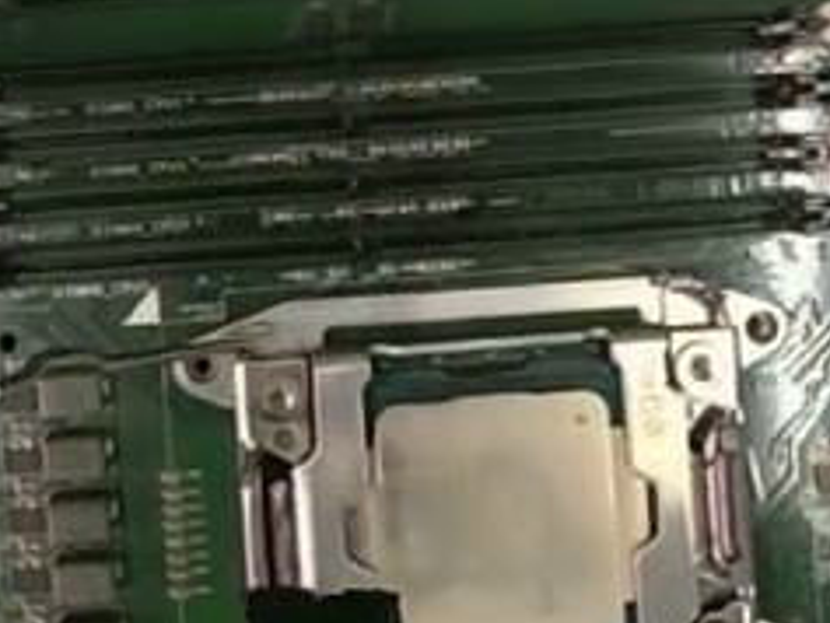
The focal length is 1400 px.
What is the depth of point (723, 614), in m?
0.23
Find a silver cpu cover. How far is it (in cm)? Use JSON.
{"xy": [544, 502], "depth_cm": 22.4}
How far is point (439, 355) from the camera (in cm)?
22.9
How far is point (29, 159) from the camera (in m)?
0.23
